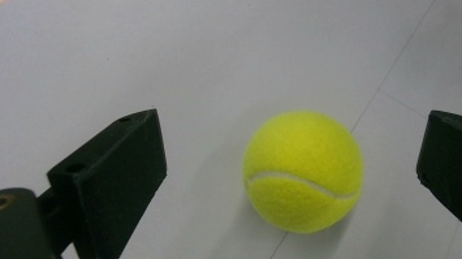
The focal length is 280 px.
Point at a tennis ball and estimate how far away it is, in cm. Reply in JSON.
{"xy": [302, 171], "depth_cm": 12.8}
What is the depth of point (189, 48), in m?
0.231
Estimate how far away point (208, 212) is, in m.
0.176
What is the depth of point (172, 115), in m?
0.203
